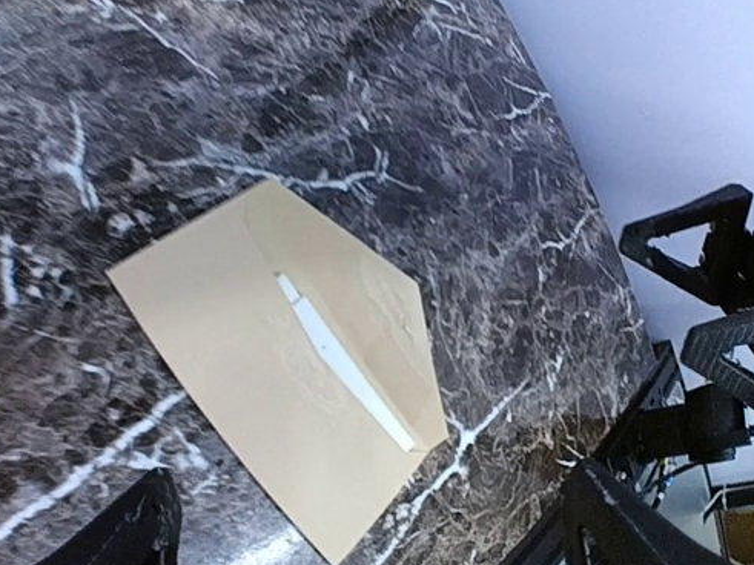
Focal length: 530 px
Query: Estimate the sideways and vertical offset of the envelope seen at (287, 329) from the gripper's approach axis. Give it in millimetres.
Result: left by 48; down by 101
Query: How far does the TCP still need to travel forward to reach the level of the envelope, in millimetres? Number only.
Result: 194
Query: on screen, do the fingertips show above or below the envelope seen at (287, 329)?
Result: below
